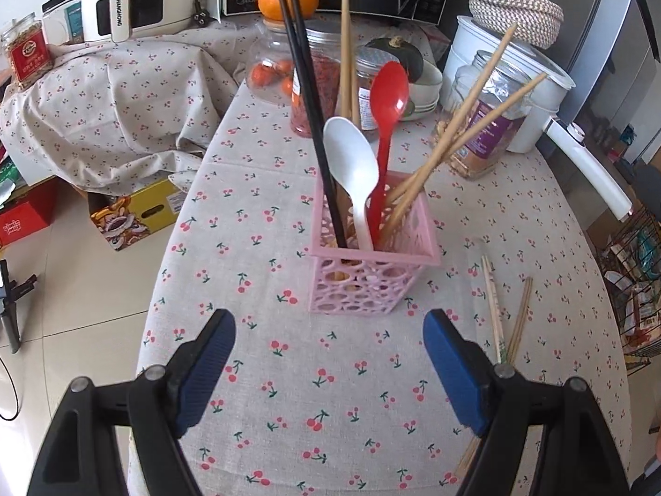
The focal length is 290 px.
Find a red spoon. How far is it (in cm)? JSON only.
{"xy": [388, 95], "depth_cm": 17.2}
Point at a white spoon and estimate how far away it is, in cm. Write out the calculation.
Position in the image: (352, 161)
Edges: (343, 187), (378, 174)
Apparent size = sqrt((378 - 343)^2 + (187 - 174)^2) = 37 px
Actual size: about 2.4 cm
Depth = focal length * actual size / apparent size = 290 * 2.4 / 37 = 18.8 cm
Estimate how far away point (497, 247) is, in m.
0.303
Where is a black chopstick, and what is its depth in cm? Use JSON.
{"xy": [302, 63], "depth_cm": 14.3}
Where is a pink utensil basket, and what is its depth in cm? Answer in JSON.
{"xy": [352, 281], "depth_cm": 18.8}
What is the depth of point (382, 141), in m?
0.183
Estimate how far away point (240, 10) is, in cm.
34.1
